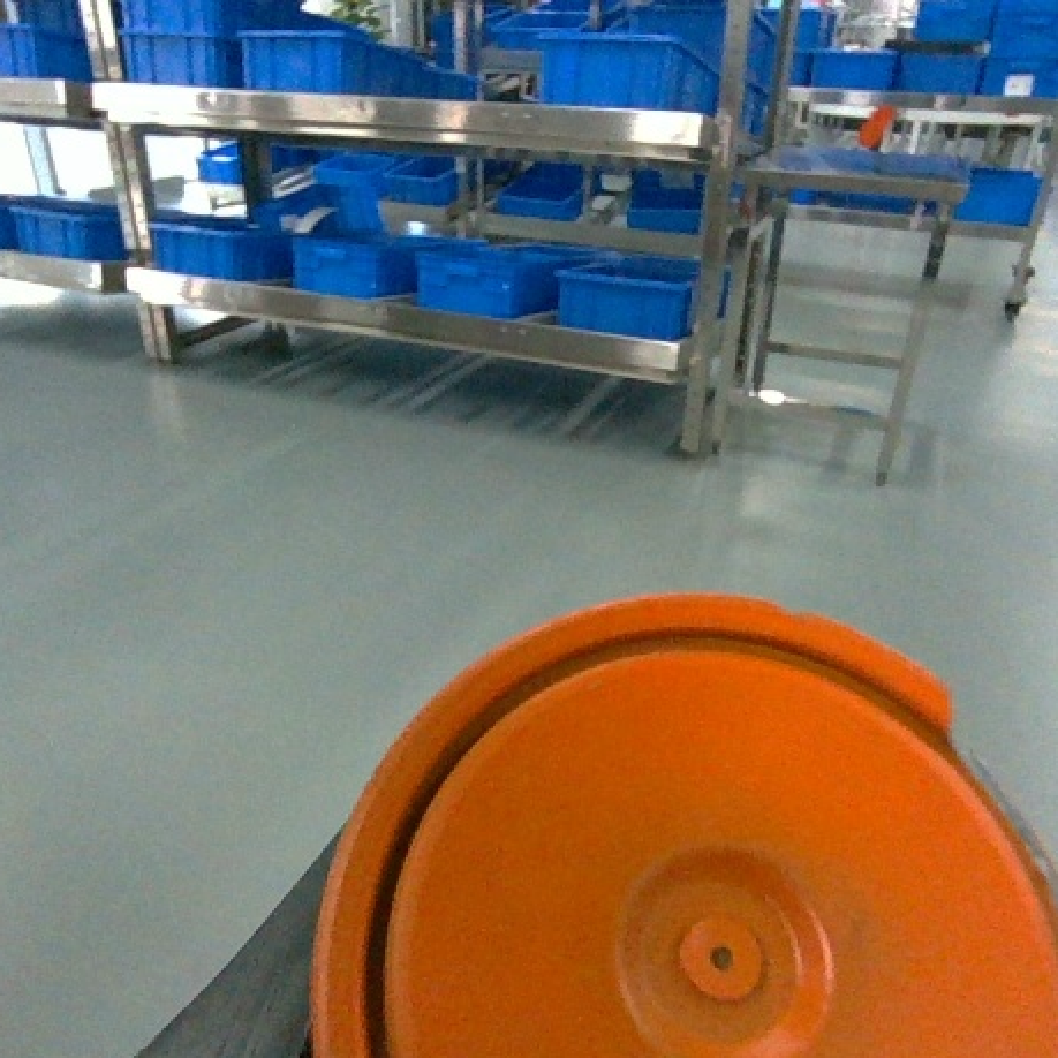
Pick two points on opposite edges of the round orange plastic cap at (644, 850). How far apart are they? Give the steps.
True size ≈ 5.4 cm
Endpoints: (337, 850), (1040, 850)
Size in pixels = 1040 − 337 = 703 px
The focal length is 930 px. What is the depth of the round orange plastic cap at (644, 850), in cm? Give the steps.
Distance from the camera = focal length × true size ÷ size in pixels = 930 × 5.4 ÷ 703 = 7.1 cm
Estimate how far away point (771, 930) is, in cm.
7.2
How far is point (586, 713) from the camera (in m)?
0.071
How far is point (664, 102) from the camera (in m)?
2.158
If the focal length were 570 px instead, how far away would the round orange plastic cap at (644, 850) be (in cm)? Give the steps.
Distance from the camera = focal length × true size ÷ size in pixels = 570 × 5.4 ÷ 703 = 4.4 cm
